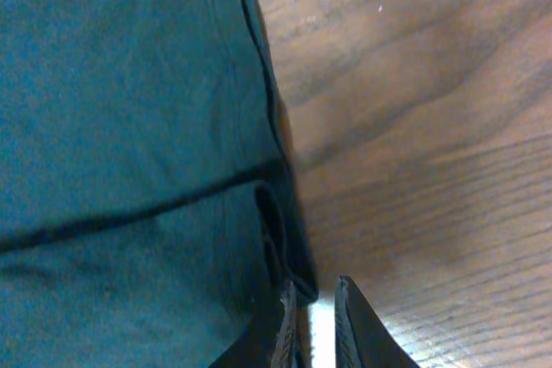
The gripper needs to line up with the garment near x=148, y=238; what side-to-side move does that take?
left: 6.6 cm

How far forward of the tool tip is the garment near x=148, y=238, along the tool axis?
approximately 3.8 cm

